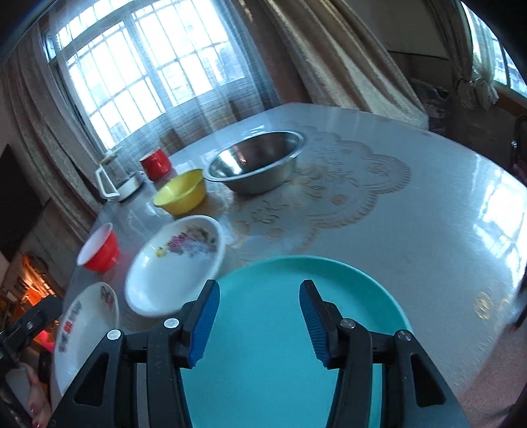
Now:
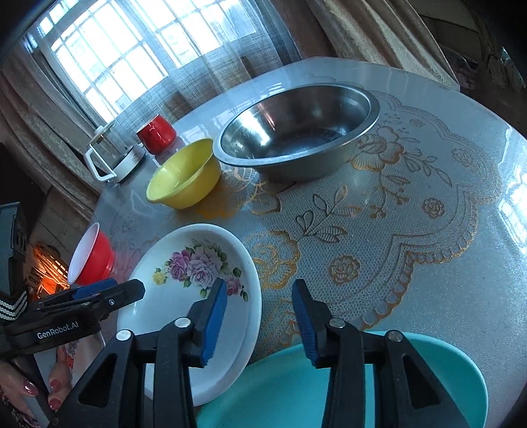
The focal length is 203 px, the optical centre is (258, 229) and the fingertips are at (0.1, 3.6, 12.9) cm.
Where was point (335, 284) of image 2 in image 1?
[267, 242]
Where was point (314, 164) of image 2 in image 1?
[263, 180]
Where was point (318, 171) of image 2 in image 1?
[267, 186]
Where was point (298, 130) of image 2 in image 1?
[260, 164]
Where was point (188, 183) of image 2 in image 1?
[185, 194]
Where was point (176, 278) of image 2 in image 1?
[173, 251]
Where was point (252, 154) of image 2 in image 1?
[228, 177]
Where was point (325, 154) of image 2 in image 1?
[270, 172]
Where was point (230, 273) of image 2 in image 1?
[209, 241]
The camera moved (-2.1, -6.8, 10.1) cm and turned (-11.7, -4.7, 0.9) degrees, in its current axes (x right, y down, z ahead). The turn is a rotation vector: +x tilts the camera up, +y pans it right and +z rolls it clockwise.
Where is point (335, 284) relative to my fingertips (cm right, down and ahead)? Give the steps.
Match in image 1: (267, 242)
Lens distortion: small
With the camera's turn undone = (267, 242) rotated by (11.7, 4.7, -0.9) degrees = (284, 200)
Shift in y = 200 - 284 = -84 px
Pixels from centre = 200 - 229 = -29 px
Depth = (focal length * move down - pixels from centre * move ahead) / shift = (203 * (-6.8) - (-29) * 10.1) / (-84) = (-1380.4 - (-292.9)) / (-84) = -1087.5 / (-84) = 12.9 cm
Right of the camera: about 5.3 cm
Down from the camera: about 3.9 cm
From the fingertips = (right, down, depth) - fingertips = (5.3, 3.9, 12.9) - (0.1, 3.6, 12.9) = (5.2, 0.3, 0.0) cm
Would closing now pinch that exact spot? no
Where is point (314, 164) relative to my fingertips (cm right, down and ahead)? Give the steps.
Match in image 1: (263, 180)
Lens distortion: too large to triangulate
Depth: about 14.8 cm
Right of the camera: about 4.3 cm
Down from the camera: about -5.1 cm
From the fingertips = (right, down, depth) - fingertips = (4.3, -5.1, 14.8) - (0.1, 3.6, 12.9) = (4.2, -8.7, 1.9) cm
Would closing now pinch that exact spot? no
